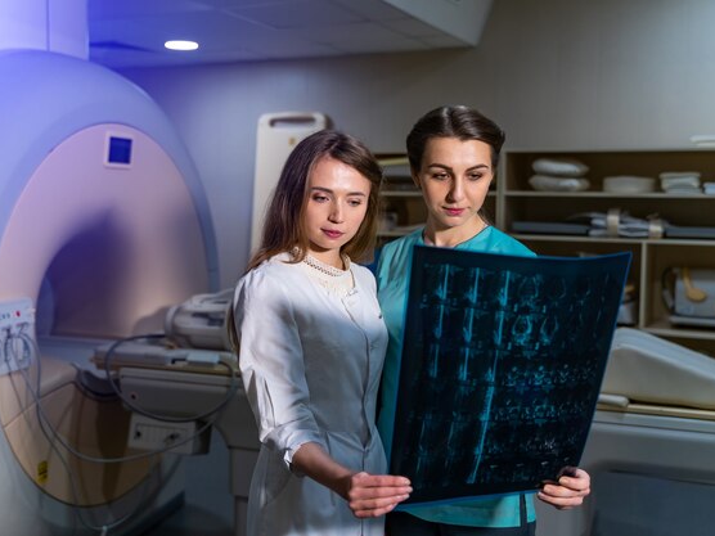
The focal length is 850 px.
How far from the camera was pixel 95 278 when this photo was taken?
3072mm

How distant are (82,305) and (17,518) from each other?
0.97 metres

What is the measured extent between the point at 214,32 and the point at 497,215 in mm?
1621

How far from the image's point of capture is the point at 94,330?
10.3ft

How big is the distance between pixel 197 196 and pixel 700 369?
192cm

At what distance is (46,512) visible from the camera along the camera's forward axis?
97.8 inches

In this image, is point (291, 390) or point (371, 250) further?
point (371, 250)

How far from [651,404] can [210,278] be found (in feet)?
5.79

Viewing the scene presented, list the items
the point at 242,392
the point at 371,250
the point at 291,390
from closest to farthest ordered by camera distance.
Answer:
the point at 291,390
the point at 371,250
the point at 242,392

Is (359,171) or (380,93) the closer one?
(359,171)

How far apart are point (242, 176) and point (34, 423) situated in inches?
112

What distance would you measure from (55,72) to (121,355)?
90cm

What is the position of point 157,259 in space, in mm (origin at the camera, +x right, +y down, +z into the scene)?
(-726, -33, 3060)

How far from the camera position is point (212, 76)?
5.13 meters

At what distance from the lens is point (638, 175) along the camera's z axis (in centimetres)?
417

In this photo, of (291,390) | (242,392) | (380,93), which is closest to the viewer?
(291,390)

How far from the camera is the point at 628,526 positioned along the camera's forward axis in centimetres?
258

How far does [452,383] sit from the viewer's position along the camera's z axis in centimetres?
111

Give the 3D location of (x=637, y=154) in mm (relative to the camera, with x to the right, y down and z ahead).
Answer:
(1360, -550, 4149)

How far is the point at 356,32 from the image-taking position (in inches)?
157

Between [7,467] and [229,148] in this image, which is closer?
[7,467]

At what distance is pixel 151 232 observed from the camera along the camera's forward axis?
118 inches

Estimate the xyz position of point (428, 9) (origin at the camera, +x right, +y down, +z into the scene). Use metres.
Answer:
(0.31, -1.11, 3.63)
